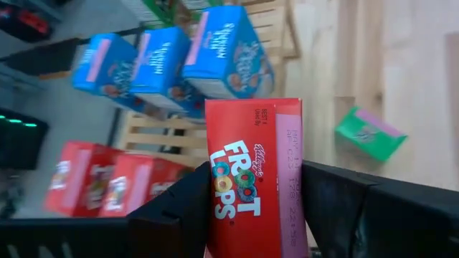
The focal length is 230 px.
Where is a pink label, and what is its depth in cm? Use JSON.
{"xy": [289, 140], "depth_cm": 9.3}
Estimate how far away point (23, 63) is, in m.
2.48
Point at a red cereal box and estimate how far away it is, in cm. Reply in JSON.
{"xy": [88, 158], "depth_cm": 21.9}
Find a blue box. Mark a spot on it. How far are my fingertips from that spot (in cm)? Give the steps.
Where the fingertips would meet: pixel (253, 172), depth ≈ 11.0 cm
Blue box: pixel (160, 86), depth ≈ 21.2 cm
Ahead = object depth - fingertip depth = 21.2 - 11.0 = 10.2 cm
Right of the fingertips ≈ -7.5 cm
Down from the fingertips ≈ -6.0 cm
Total distance = √(ahead² + right² + down²) = √(10.2² + (-7.5)² + (-6.0)²) = 14.0 cm
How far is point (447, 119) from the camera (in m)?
0.40
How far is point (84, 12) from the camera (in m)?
2.39
